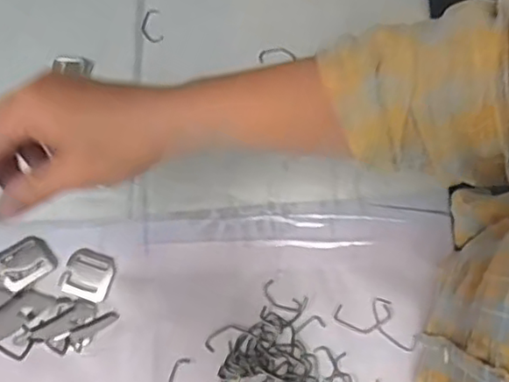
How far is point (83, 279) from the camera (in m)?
0.487
